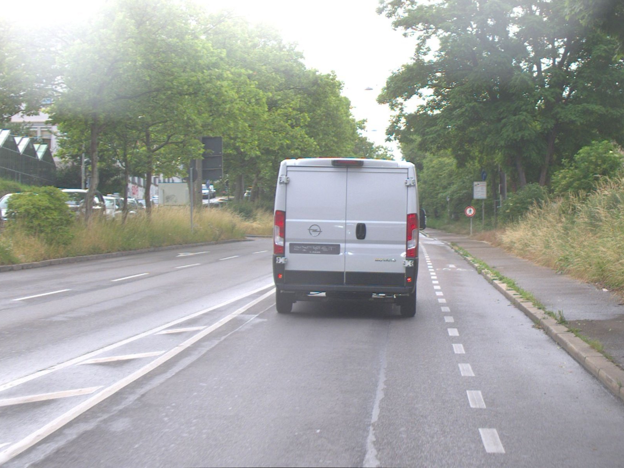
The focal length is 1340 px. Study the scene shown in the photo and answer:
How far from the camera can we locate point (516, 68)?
58.2 metres

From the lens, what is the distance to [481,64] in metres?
60.1

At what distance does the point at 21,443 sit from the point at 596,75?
169 ft

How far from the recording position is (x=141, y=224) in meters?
46.0

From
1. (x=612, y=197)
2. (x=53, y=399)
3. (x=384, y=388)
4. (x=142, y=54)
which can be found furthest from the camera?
(x=142, y=54)

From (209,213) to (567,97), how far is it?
1666cm

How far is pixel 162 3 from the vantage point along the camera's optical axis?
1612 inches

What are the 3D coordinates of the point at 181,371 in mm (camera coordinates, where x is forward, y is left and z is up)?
(12064, 1180, -1237)

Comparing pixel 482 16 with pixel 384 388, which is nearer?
pixel 384 388

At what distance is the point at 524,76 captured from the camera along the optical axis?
57586mm

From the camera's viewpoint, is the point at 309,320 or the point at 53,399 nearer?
the point at 53,399

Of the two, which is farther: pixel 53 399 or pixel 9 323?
pixel 9 323

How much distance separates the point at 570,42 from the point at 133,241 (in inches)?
1201

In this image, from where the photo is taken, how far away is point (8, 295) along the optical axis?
2184 centimetres

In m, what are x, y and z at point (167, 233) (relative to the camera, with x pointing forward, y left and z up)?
(47.78, 5.16, 0.02)

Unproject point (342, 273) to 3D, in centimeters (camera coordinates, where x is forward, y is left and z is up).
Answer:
(1797, -41, -52)

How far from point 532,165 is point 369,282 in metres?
41.4

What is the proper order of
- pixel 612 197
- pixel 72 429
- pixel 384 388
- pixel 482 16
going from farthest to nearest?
1. pixel 482 16
2. pixel 612 197
3. pixel 384 388
4. pixel 72 429

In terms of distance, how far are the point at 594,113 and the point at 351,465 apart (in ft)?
164

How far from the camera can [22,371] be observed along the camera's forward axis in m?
12.0

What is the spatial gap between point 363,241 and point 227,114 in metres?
32.9

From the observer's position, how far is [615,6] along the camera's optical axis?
17.8m

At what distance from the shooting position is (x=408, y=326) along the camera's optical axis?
17.1 metres
